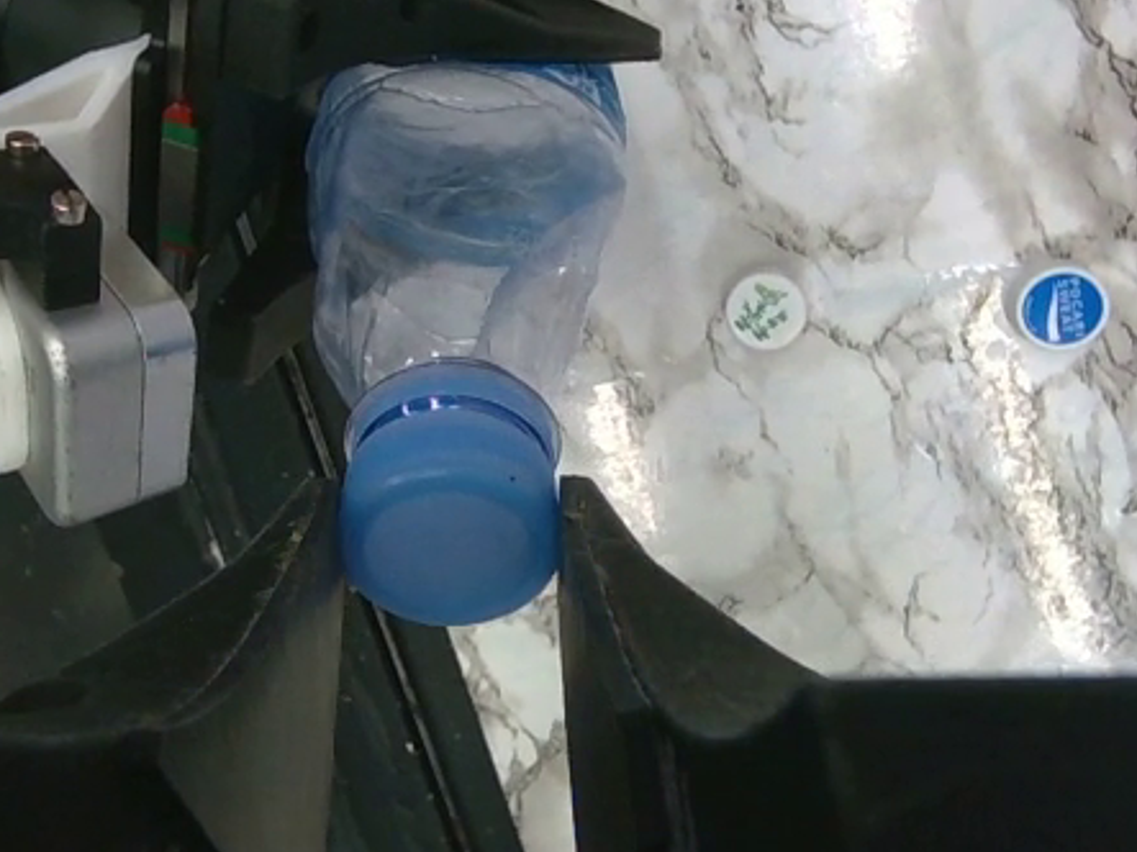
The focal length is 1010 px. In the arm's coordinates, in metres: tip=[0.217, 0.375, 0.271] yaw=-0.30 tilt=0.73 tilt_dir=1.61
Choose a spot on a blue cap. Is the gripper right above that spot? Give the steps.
Blue cap: at (453, 442)
Going straight down, the gripper lands at: (670, 293)
Error right in the image: about 0.003 m
Error up in the image: about 0.011 m (as if seen from straight overhead; perspective puts the point's pixel below the landing spot)
Image right, in the arm's axes = (cos(yaw), sin(yaw)) = (cos(-0.30), sin(-0.30)) = (0.955, -0.296)
Image up, in the arm's axes = (-sin(yaw), cos(yaw)) = (0.296, 0.955)
Move = error right * image right + error up * image up = 0.003 * (0.955, -0.296) + 0.011 * (0.296, 0.955) = (0.006, 0.010) m
New position = tip + move = (0.217, 0.375) + (0.006, 0.010) = (0.223, 0.385) m
Length of the move = sqrt(0.006^2 + 0.010^2) = 0.012 m
Lined up (within 0.02 m)? 0.012 < 0.02, so yes
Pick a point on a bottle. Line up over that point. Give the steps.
Bottle: at (465, 204)
Going straight down, the gripper lands at: (670, 293)
Error right in the image: about -0.014 m
Error up in the image: about 0.041 m
Image right, in the arm's axes = (cos(yaw), sin(yaw)) = (cos(-0.30), sin(-0.30)) = (0.955, -0.296)
Image up, in the arm's axes = (-sin(yaw), cos(yaw)) = (0.296, 0.955)
Move = error right * image right + error up * image up = -0.014 * (0.955, -0.296) + 0.041 * (0.296, 0.955) = (-0.001, 0.043) m
New position = tip + move = (0.217, 0.375) + (-0.001, 0.043) = (0.216, 0.418) m
Length of the move = sqrt((-0.001)^2 + 0.043^2) = 0.043 m
Lined up to begin with (within 0.02 m)? 0.043 >= 0.02, so no
